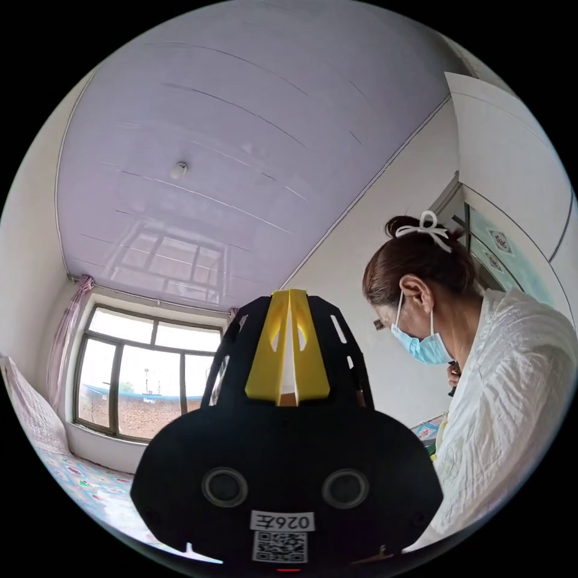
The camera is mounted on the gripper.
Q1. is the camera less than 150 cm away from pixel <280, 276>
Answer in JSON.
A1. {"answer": false}

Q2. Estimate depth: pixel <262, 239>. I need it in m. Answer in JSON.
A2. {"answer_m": 1.97}

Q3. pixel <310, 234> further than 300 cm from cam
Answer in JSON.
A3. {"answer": false}

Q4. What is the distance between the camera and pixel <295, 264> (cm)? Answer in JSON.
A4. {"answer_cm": 248}

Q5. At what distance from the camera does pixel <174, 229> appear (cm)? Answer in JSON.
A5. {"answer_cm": 150}

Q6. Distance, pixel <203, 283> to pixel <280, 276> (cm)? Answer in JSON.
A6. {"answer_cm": 116}

